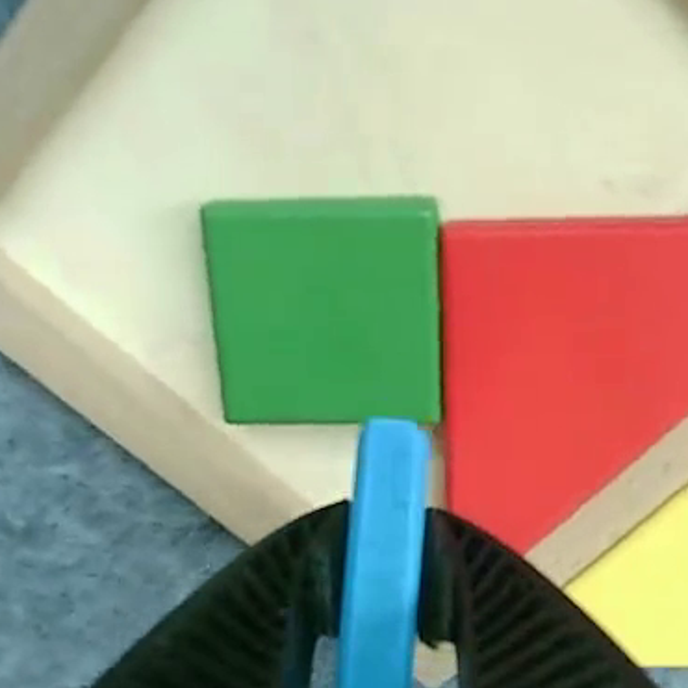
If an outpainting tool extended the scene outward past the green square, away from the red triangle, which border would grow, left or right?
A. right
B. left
B
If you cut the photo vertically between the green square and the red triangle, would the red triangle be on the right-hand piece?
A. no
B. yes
B
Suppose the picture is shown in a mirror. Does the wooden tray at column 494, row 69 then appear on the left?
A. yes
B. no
A
